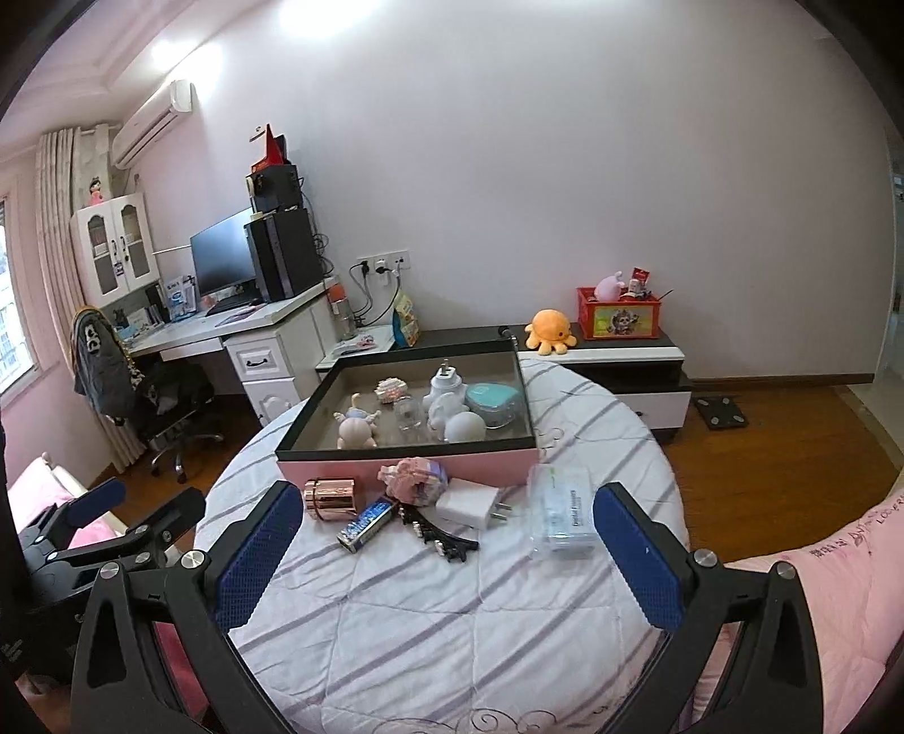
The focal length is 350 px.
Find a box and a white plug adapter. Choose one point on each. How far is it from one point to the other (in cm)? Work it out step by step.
Box: pixel (500, 459), depth ≈ 32.3 cm
White plug adapter: pixel (469, 503), depth ≈ 30.5 cm
Gap across the image ≈ 4.8 cm
Depth gap = 32.3 - 30.5 = 1.8 cm
Distance = √(gap across the image² + depth gap²) = √(4.8² + 1.8²) = 5.1 cm
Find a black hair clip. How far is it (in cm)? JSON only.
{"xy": [450, 546], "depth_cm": 27.7}
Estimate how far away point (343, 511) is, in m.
0.31
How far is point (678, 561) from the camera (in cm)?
6.2
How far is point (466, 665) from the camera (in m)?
0.18
